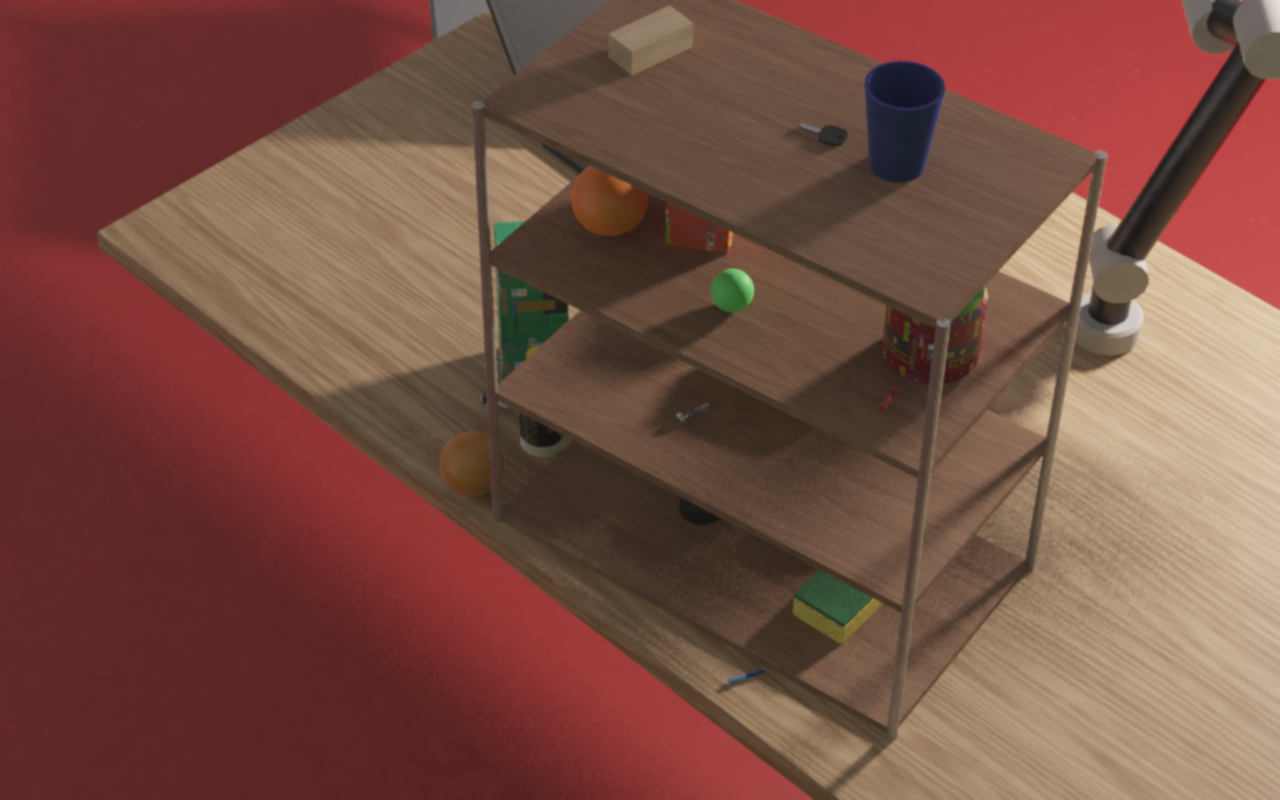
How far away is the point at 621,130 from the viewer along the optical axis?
7.364ft

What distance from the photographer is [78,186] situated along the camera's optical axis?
4.113 m

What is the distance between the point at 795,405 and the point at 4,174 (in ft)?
7.397

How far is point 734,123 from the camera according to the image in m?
2.253

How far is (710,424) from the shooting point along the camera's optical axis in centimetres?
249.1

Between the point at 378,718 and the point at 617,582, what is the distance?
2.772ft

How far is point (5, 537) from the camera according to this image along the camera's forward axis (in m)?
3.560

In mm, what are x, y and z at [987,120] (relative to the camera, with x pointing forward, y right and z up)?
(2259, 313, 252)

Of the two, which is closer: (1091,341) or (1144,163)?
(1091,341)

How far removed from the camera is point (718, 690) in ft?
8.185

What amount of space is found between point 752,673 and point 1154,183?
0.701 m

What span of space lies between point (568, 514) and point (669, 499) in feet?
0.359

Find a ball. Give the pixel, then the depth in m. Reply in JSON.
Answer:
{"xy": [732, 290], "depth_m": 2.314}

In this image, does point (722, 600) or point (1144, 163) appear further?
point (1144, 163)

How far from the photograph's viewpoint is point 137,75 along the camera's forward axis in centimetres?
432.6

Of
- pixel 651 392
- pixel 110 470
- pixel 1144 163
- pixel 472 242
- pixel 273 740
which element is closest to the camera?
pixel 651 392

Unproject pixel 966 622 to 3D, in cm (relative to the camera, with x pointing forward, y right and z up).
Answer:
(254.7, 33.2, -22.6)

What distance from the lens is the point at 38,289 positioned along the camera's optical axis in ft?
12.904

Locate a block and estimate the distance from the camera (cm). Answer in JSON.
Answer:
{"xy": [650, 40], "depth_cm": 229.5}
